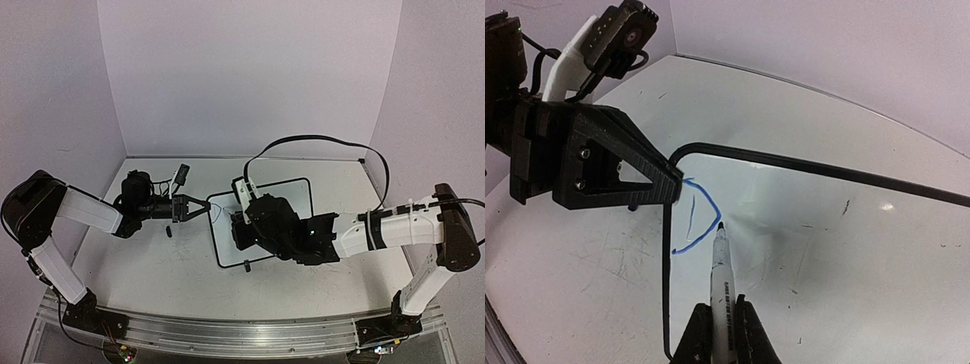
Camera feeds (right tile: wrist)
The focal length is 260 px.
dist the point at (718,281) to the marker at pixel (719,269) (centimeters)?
0.7 centimeters
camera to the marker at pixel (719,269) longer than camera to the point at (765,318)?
No
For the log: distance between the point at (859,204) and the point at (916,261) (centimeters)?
5.7 centimeters
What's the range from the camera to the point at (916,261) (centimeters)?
12.3 centimeters
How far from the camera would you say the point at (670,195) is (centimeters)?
15.5 centimeters
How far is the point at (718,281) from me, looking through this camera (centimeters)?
10.2 centimeters
